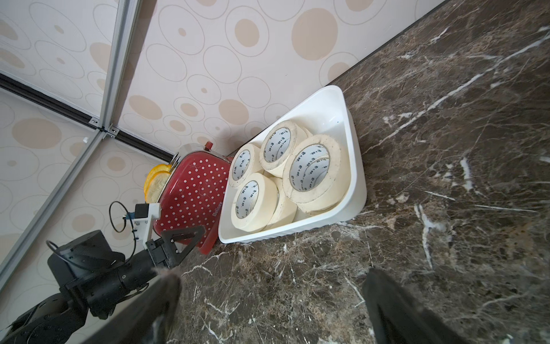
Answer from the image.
Q: With respect to the gripper, is the top art tape roll at pixel (327, 181) located on the left or on the right?
A: right
Q: What is the projected distance from the fingertips to the top art tape roll at pixel (327, 181) along the approach direction?
A: around 18 cm
